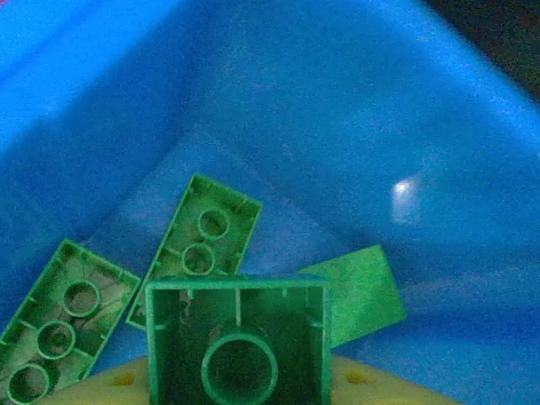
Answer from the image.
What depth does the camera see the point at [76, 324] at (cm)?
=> 15.6
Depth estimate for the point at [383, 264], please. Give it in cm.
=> 18.2
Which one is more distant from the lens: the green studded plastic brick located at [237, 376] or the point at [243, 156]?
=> point at [243, 156]
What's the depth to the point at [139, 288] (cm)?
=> 16.4
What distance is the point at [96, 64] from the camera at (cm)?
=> 8.6
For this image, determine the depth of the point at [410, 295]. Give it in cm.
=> 18.7
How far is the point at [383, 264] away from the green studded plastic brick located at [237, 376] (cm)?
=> 11.6
